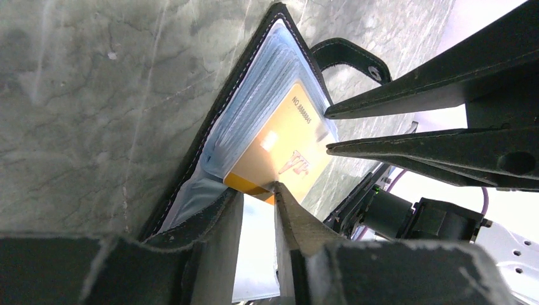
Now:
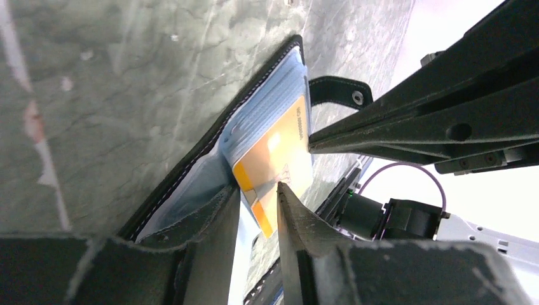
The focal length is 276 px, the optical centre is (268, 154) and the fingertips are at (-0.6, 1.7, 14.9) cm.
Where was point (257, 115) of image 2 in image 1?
[240, 122]
